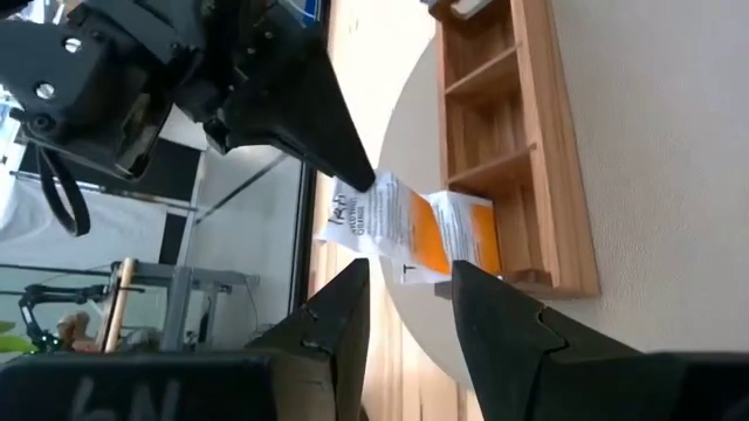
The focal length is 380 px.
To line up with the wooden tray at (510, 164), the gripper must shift right.
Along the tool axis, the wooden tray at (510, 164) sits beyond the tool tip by 6 inches.
